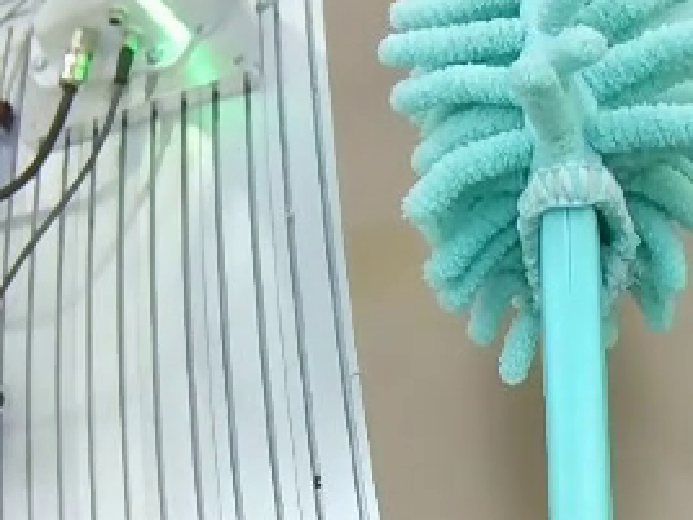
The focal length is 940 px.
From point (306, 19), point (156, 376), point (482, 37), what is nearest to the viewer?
point (482, 37)

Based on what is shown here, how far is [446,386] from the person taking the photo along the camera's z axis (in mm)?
494

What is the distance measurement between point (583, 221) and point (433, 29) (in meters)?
0.047

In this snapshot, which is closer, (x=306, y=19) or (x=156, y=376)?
(x=156, y=376)

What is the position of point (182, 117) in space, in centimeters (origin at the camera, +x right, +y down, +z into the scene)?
(-14.6, -12.5, 81.0)

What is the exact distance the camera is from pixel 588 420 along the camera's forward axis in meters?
0.131

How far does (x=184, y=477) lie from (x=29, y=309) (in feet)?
0.731

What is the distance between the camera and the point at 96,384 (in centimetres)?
72.3

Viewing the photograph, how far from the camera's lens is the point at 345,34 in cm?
61.7

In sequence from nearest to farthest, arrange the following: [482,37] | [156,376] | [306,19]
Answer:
[482,37] < [156,376] < [306,19]

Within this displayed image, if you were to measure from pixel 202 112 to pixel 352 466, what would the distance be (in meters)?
0.347

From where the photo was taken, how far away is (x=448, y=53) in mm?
160

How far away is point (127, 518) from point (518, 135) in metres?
0.586

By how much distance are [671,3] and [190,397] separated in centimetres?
58.4

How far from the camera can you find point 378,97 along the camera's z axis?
0.587 metres

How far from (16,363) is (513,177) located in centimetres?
68.6

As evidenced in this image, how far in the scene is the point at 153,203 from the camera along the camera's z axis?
77.9cm

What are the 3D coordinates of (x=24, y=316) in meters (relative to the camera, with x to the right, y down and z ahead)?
(-0.279, 0.043, 0.774)

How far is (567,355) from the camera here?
135 mm

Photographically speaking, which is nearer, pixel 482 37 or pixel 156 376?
pixel 482 37

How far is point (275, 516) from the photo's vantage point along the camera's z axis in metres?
0.631

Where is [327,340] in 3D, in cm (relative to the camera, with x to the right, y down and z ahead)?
(-1.5, 5.8, 67.7)
